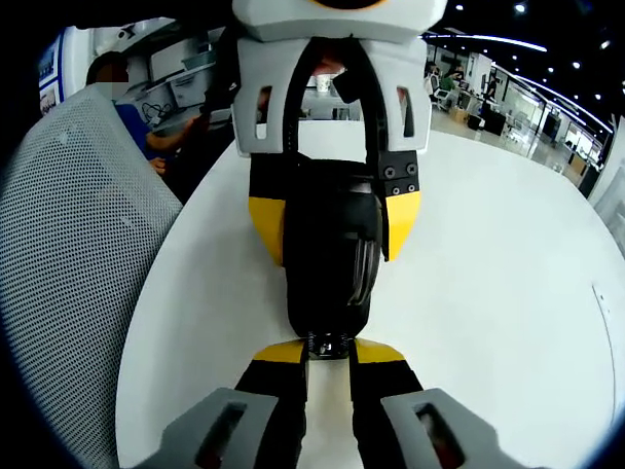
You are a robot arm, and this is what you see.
From the lens, the spot at pixel (316, 160) is about 10.7 centimeters away.
The distance between the lens and the spot at pixel (257, 297) is 14.9 centimeters.
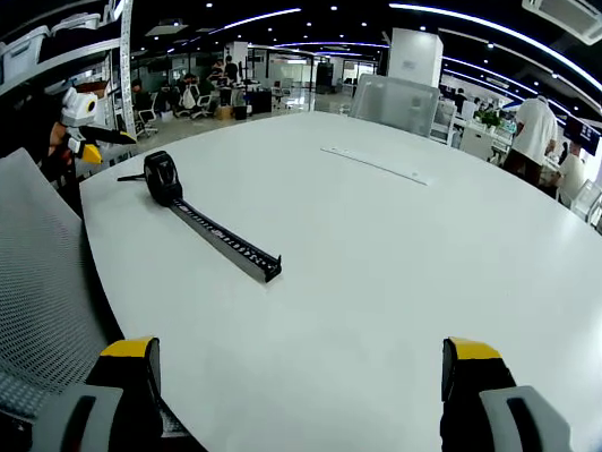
From the lens, the spot at pixel (381, 65) is about 454.2 centimeters away.
The distance between the lens and the spot at pixel (177, 382) is 15.1 centimeters.
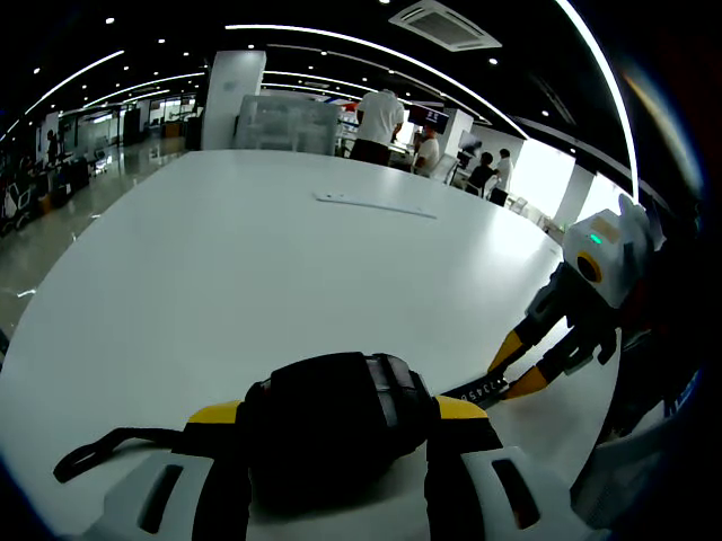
From the lens, the spot at pixel (528, 158) is about 413.8 centimeters away.
The distance between the lens and the spot at pixel (236, 200) is 34.5 centimeters.
